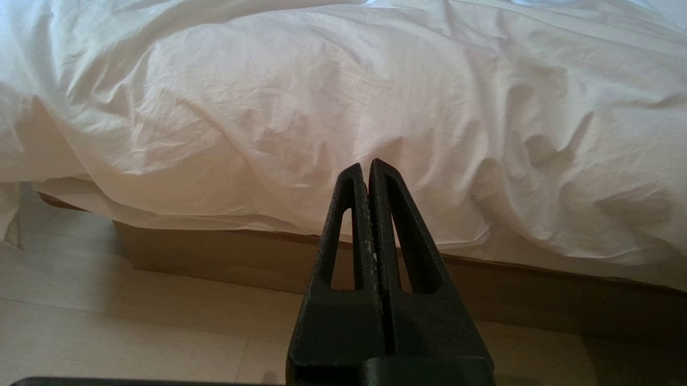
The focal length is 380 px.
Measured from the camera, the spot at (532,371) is 870 mm away.
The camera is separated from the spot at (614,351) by 917 mm.
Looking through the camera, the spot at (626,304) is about 825 mm away.
